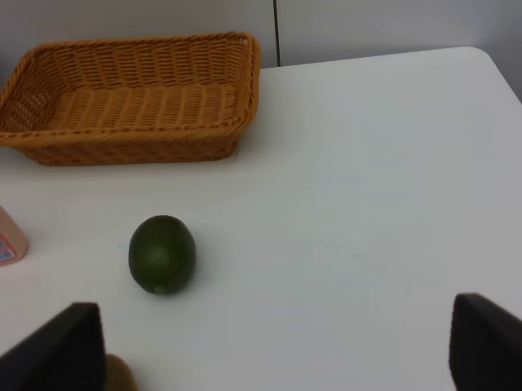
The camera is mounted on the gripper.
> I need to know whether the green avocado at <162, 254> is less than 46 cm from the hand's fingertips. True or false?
True.
